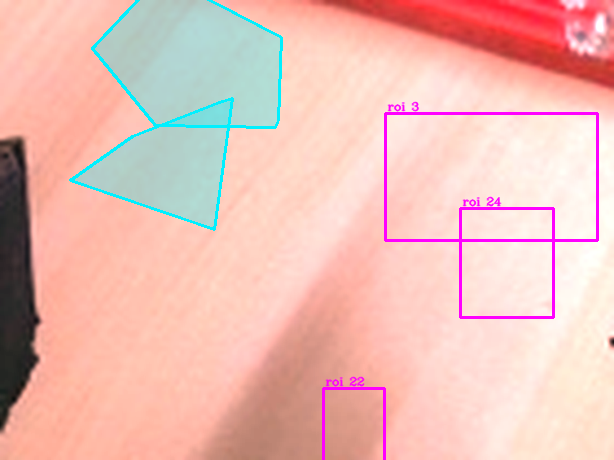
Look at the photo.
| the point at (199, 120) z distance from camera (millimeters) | 156 |
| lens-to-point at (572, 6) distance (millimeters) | 161 |
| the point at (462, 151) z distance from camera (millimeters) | 162 |
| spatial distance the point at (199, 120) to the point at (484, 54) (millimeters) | 51 |
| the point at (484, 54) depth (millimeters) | 166 |
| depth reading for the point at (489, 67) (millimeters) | 166 |
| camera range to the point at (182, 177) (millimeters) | 153 |
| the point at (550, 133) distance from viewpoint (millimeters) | 166 |
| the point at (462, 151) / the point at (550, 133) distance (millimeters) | 16 |
